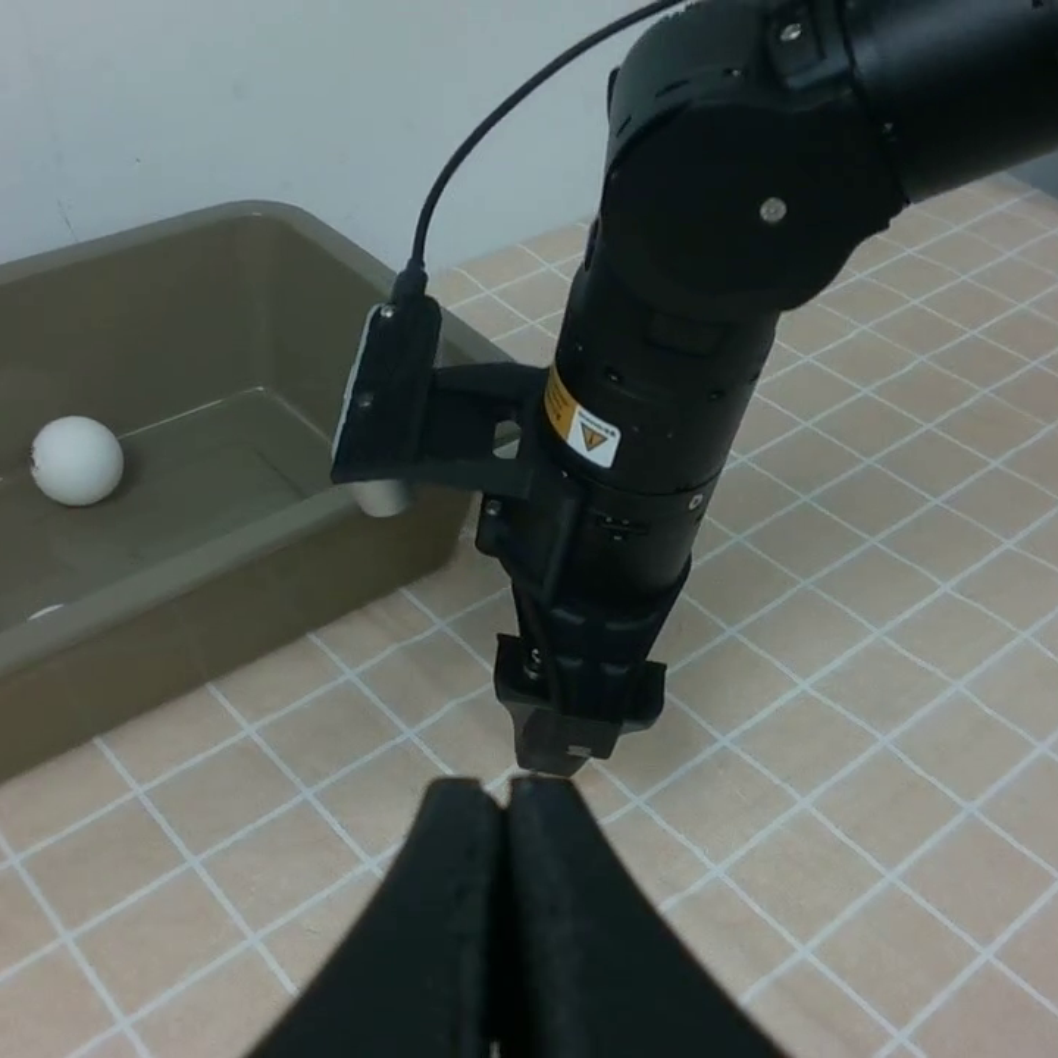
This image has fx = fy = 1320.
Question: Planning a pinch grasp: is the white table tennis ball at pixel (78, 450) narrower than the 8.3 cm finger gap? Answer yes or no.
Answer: Yes

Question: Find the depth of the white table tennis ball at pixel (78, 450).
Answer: Approximately 59.7 cm.

